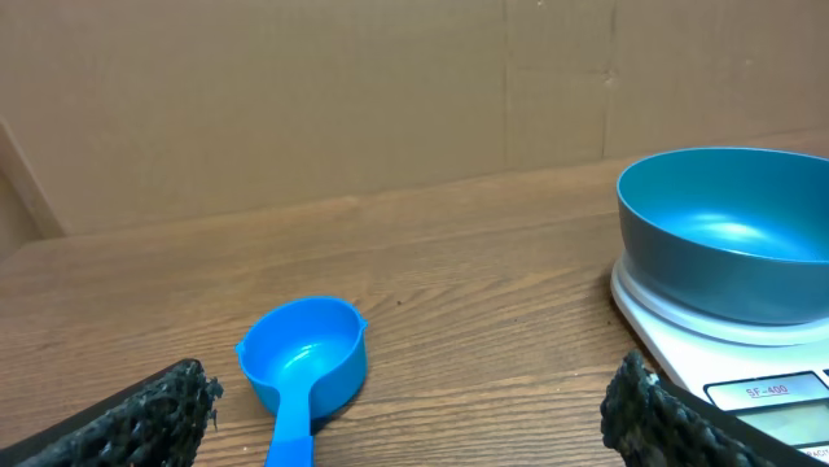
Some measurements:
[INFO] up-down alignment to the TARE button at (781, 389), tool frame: down by 5 in
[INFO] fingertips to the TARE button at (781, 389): 11 in
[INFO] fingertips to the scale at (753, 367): 11 in
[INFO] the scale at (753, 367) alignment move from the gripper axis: right by 8 in, then down by 5 in
